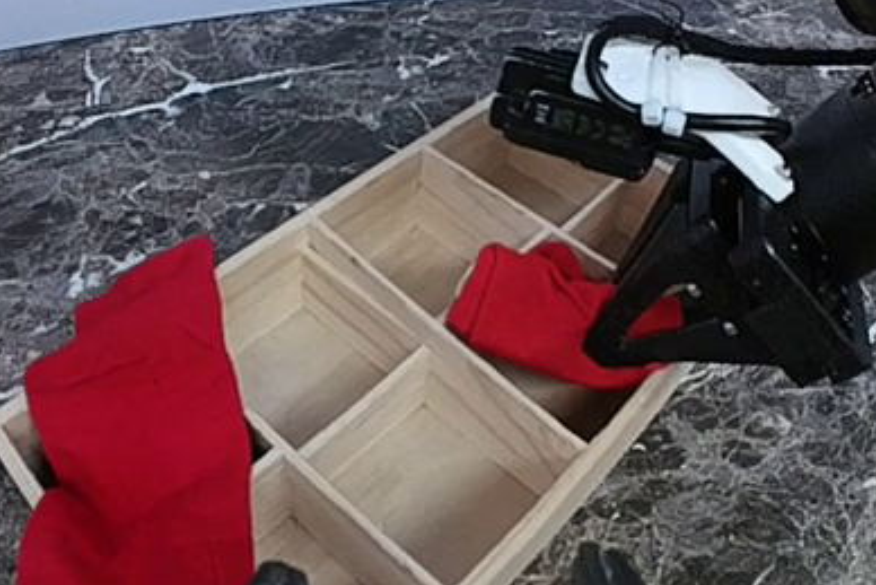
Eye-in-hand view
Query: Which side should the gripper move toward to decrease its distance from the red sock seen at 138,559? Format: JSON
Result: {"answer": "left"}
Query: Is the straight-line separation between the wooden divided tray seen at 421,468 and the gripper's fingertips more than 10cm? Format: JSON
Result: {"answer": true}
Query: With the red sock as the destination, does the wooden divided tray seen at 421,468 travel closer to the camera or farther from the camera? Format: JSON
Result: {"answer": "closer"}
